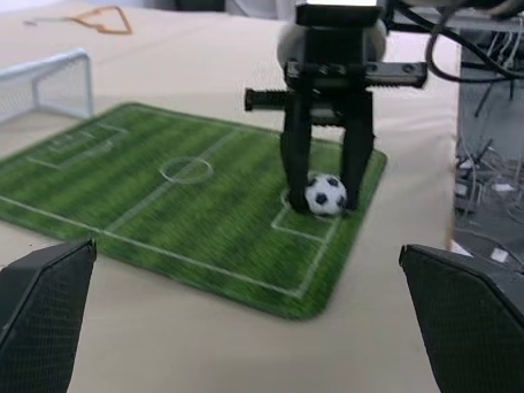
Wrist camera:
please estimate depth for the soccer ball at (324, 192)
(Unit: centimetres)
approximately 24.8 centimetres
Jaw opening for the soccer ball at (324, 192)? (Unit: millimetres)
approximately 22 millimetres
